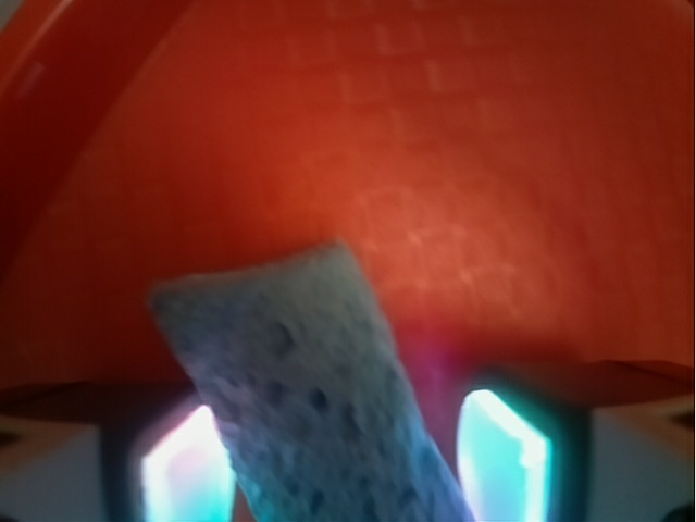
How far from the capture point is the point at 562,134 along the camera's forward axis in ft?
0.253

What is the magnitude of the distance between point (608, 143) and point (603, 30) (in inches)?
1.11

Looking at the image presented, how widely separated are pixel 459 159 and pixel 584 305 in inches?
1.70

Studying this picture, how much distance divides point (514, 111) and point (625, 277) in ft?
0.151

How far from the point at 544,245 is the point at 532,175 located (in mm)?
16

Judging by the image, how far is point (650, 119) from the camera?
0.077 metres

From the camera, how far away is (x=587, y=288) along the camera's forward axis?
7.8cm

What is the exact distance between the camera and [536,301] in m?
0.077

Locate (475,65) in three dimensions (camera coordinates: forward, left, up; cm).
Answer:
(7.7, -3.2, 4.4)

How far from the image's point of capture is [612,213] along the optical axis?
0.254ft

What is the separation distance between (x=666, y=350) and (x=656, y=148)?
0.048 metres

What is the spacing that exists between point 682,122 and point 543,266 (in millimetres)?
54

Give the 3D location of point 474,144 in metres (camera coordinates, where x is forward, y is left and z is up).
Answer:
(0.077, -0.031, 0.027)

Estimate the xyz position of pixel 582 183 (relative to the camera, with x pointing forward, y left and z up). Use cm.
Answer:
(7.7, -5.7, 1.9)

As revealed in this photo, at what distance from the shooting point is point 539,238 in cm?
7.7

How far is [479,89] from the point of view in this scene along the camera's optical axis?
77 millimetres

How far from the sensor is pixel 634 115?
0.077m

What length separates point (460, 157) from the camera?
0.077 metres
